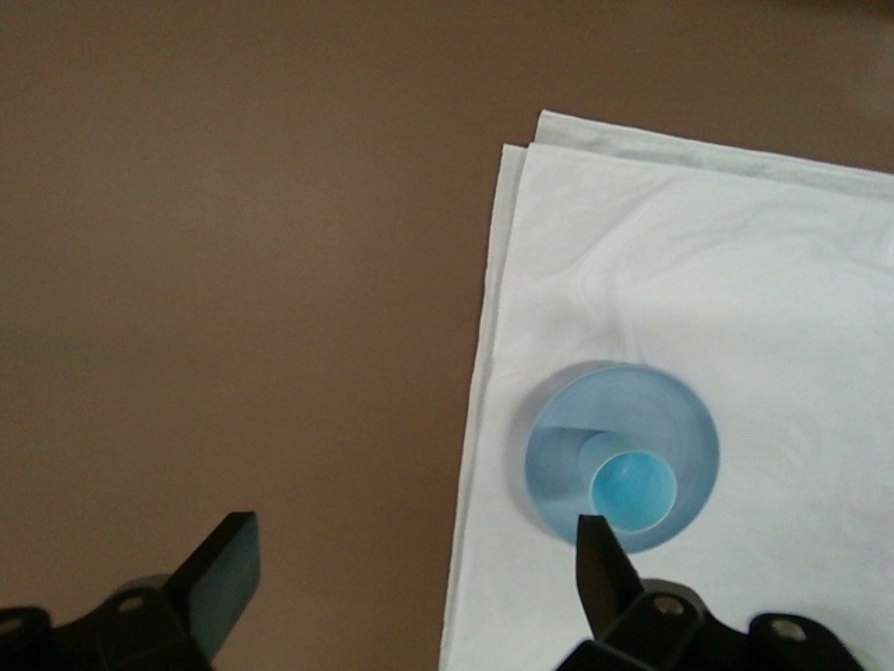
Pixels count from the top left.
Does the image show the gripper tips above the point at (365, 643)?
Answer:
Yes.
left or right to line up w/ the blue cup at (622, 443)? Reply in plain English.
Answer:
To center on the blue cup at (622, 443), the arm must translate right.
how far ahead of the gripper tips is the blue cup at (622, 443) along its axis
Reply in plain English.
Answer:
The gripper's remaining advance to be level with the blue cup at (622, 443) is 36.0 centimetres.
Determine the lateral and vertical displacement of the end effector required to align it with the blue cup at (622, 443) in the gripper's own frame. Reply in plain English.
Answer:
Aligning the claw with the blue cup at (622, 443) in gripper coordinates takes 17.7 centimetres to the right and 7.0 centimetres down.
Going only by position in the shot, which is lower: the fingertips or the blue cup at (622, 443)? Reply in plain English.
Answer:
In the shot, the fingertips appear lower than the blue cup at (622, 443).
